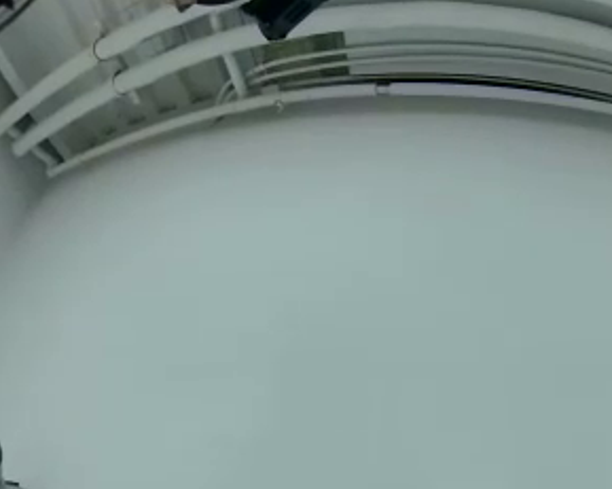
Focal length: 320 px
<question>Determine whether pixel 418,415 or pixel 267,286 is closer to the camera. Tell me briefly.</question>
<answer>pixel 418,415</answer>
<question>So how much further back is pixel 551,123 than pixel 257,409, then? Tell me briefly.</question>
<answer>0.399 m, approximately.</answer>
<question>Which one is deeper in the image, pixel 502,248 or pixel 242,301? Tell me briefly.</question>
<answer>Pixel 242,301 is more distant.</answer>
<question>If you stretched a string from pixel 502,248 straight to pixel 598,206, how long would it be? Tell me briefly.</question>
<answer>Best guess: 0.375 m.</answer>
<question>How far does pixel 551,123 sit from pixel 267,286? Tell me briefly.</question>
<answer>Approximately 1.166 m.</answer>
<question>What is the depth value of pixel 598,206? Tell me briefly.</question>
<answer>0.700 m, roughly.</answer>
